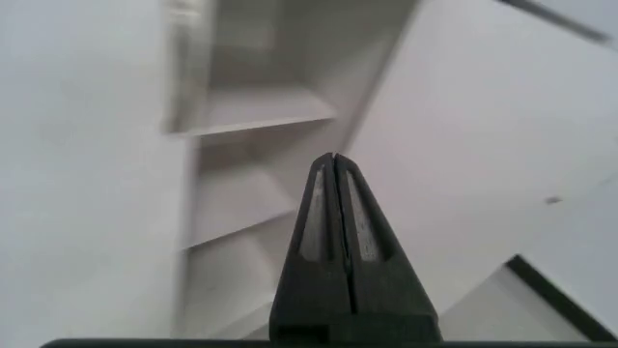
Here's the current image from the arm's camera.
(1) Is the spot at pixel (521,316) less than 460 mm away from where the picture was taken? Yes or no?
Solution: no
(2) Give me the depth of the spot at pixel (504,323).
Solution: 977 mm
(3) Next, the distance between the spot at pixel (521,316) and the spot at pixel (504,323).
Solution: 68 mm
